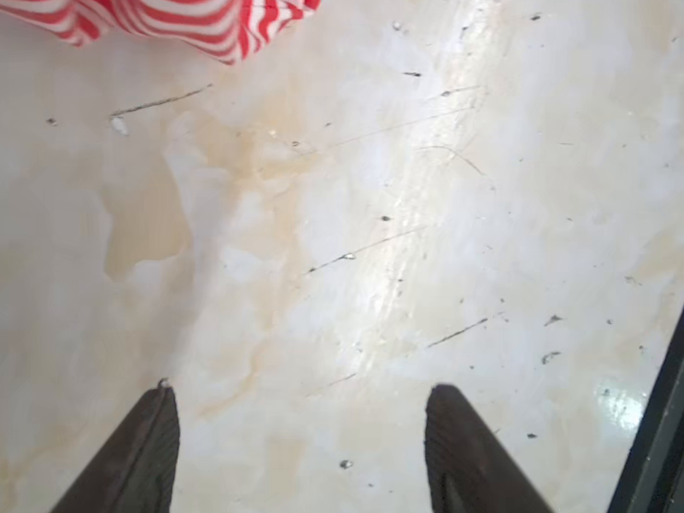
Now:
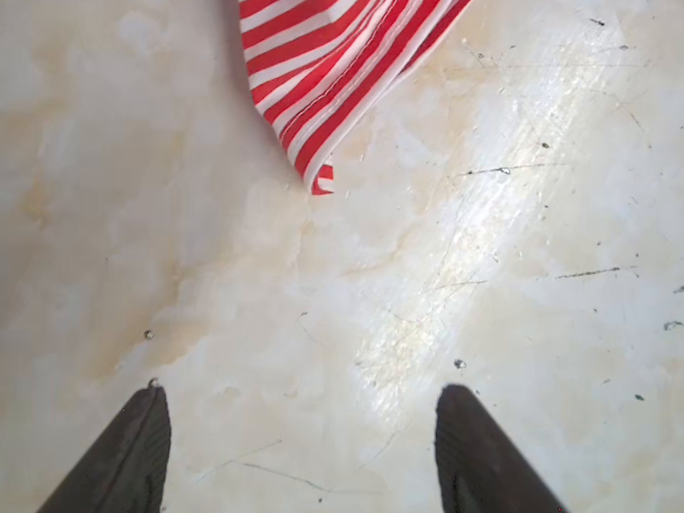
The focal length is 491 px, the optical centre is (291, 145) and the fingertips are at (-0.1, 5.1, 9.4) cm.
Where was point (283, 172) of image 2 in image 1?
[103, 330]
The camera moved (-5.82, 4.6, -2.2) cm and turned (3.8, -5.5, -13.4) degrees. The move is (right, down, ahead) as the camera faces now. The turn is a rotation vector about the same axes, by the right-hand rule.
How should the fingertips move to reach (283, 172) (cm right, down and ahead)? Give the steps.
In image 1: (103, 330)
Lens distortion: small
Corrected for the turn = (103, 330) rotated by (-3.8, 5.5, 13.4) degrees = (111, 317)
Parallax in x = 111 - 283 = -172 px
Pixels from centre = 111 - 291 = -180 px
Depth = (focal length * move right - pixels from centre * move ahead) / parallax = (491 * (-5.82) - (-180) * (-2.2)) / (-172) = (-2857.62 - 396) / (-172) = -3253.62 / (-172) = 18.9 cm
Right of the camera = (x - centre x) * depth / focal length = (283 - 291) * 18.9 / 491 = -0.3 cm
Down from the camera = (y - centre y) * depth / focal length = (172 - 145) * 18.9 / 491 = 1.0 cm
From the fingertips = (right, down, depth) - fingertips = (-0.3, 1.0, 18.9) - (-0.1, 5.1, 9.4) = (-0.2, -4.1, 9.5) cm
If I closed now, would that point be between the fingertips? no
